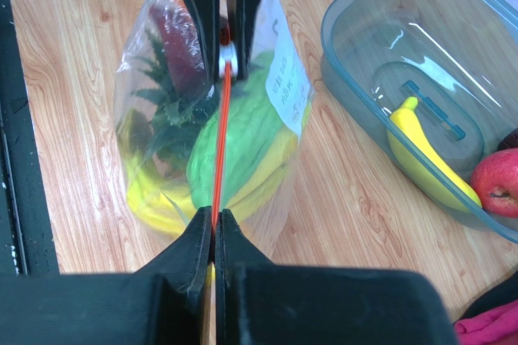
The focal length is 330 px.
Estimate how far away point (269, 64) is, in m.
0.20
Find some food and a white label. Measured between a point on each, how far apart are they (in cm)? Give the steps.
Food: pixel (506, 173), depth: about 36.3 cm
White label: pixel (286, 83), depth: about 20.7 cm
Offset in the image plane: about 28.9 cm
Depth offset = 36.3 - 20.7 = 15.6 cm
Straight-line distance = sqrt(offset in the image plane^2 + depth offset^2) = sqrt(28.9^2 + 15.6^2) = 32.8 cm
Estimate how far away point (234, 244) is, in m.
0.10
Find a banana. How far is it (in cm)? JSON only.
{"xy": [405, 120], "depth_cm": 39.1}
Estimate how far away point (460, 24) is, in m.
0.49
